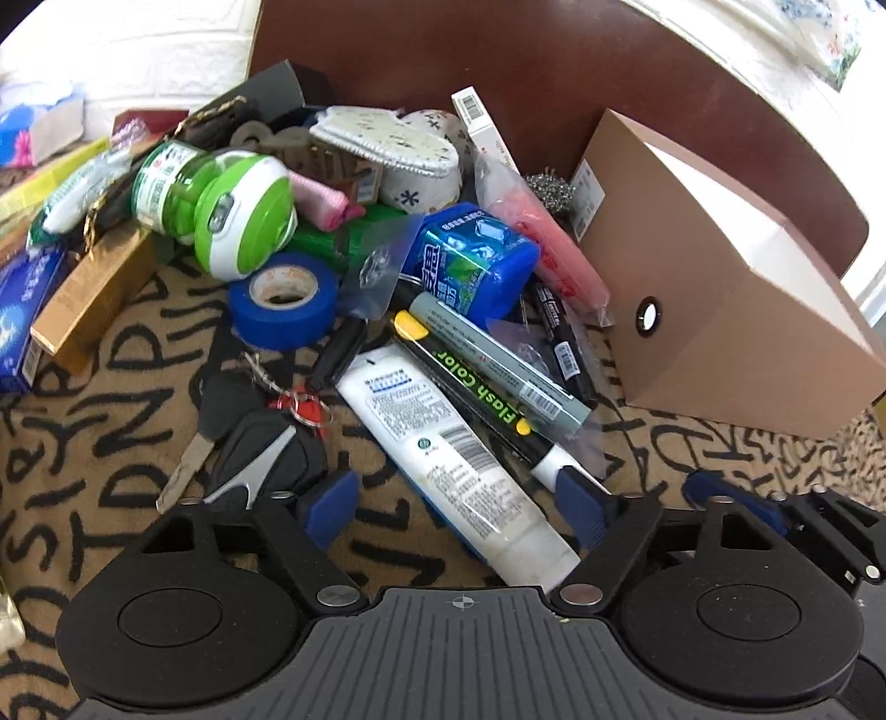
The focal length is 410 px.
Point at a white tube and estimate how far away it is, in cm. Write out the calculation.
Pixel: (404, 411)
Opposite edges: (425, 497), (484, 447)
Apparent size = √((484 − 425)² + (497 − 447)²) = 77 px
Real size ≈ 3.2 cm
Distance = focal length × real size / apparent size = 410 × 3.2 / 77 = 17.0 cm
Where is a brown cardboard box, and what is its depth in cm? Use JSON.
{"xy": [758, 338], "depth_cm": 19.2}
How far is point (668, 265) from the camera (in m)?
0.223
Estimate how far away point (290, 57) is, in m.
0.281
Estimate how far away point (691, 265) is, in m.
0.202
